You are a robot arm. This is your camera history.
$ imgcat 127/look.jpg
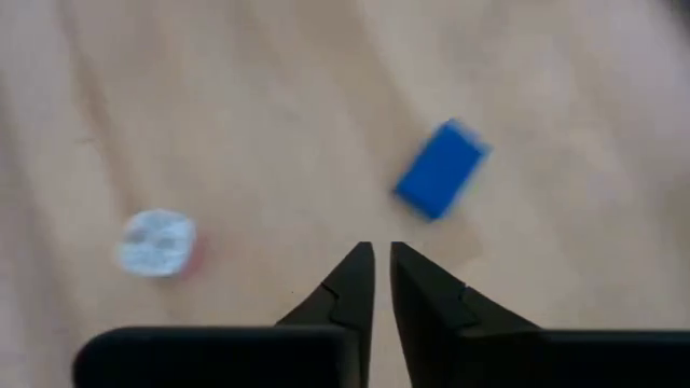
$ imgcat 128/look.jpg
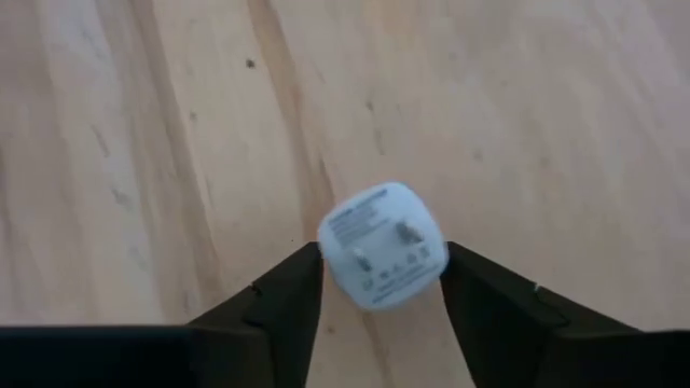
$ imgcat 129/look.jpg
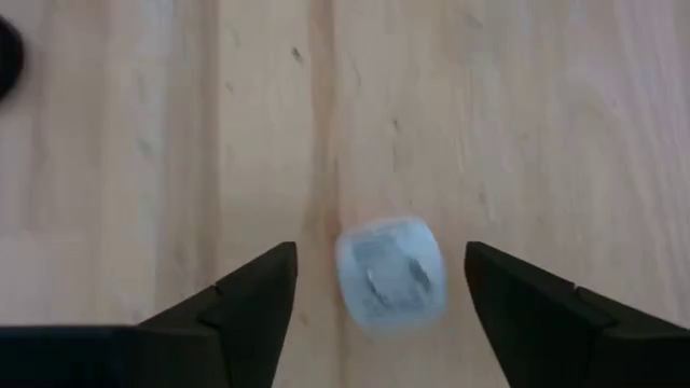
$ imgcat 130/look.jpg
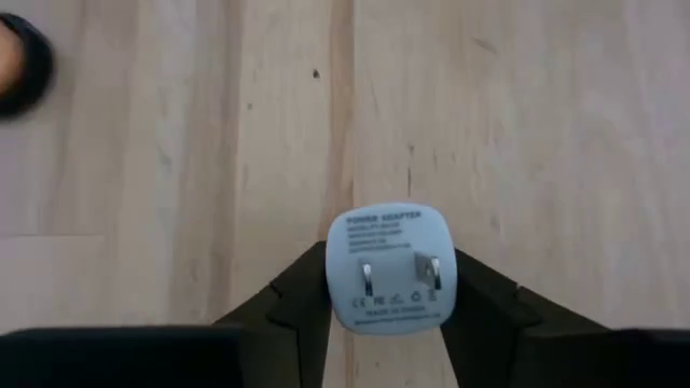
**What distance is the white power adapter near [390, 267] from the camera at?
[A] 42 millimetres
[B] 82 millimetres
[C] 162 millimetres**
B

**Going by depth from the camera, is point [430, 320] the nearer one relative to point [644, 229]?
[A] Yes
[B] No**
A

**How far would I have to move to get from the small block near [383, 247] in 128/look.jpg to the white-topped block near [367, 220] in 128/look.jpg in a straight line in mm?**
8 millimetres

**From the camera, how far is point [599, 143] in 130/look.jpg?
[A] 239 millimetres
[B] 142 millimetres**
B

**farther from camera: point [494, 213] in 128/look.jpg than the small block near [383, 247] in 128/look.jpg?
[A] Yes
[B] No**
A

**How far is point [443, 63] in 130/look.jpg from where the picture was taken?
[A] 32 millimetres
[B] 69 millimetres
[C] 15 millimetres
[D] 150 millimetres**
D

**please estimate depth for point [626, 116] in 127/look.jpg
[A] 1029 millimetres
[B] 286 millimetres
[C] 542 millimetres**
B

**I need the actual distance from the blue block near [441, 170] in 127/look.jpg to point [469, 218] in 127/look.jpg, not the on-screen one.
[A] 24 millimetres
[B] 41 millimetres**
B

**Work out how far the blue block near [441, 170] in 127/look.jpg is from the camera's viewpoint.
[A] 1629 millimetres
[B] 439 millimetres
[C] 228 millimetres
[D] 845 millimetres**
C

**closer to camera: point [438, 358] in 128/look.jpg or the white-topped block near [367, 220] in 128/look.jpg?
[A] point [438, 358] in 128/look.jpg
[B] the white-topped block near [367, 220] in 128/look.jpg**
B

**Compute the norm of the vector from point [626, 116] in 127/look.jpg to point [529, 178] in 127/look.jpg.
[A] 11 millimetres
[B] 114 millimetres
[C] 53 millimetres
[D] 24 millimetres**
B

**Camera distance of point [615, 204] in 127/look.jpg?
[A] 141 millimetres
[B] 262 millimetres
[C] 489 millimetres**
B

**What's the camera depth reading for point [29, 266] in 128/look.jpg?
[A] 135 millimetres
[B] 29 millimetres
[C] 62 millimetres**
A

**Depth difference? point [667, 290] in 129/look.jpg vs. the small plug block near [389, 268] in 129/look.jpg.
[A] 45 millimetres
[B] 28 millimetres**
B

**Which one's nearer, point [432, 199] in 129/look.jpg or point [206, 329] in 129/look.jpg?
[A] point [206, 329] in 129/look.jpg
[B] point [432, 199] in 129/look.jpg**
A

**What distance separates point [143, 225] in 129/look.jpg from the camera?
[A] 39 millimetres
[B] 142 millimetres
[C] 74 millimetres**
B

